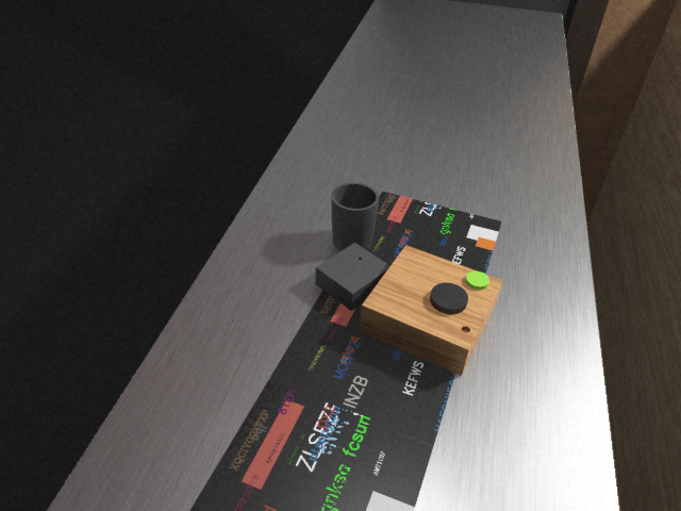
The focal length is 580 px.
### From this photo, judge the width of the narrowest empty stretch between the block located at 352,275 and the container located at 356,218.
0.9 centimetres

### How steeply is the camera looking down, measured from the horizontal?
41 degrees

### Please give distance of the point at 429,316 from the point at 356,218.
18.9 centimetres

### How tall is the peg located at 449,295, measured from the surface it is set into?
1.0 centimetres

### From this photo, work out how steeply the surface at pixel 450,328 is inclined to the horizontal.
0 degrees

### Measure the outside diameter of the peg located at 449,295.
4.7 centimetres

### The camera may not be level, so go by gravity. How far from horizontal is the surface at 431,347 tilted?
90 degrees

